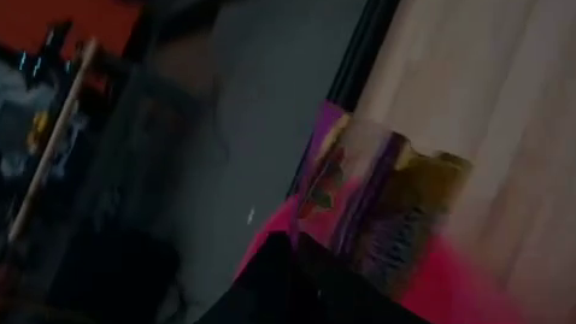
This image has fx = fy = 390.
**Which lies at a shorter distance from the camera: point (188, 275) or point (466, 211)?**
It's point (466, 211).

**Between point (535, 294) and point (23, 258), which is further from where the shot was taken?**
I'd go with point (23, 258).

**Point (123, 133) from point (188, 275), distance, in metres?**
Close to 1.14 m.

